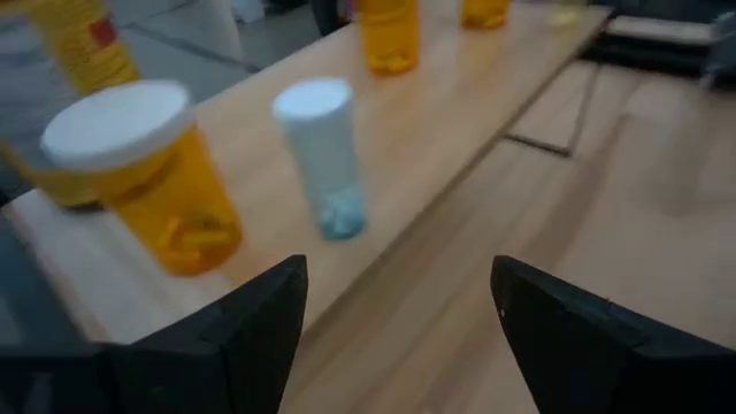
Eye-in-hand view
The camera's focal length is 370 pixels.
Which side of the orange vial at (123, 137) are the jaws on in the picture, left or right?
Right
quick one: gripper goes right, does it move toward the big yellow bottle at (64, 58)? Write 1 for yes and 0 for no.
0
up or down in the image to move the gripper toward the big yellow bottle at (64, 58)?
Up
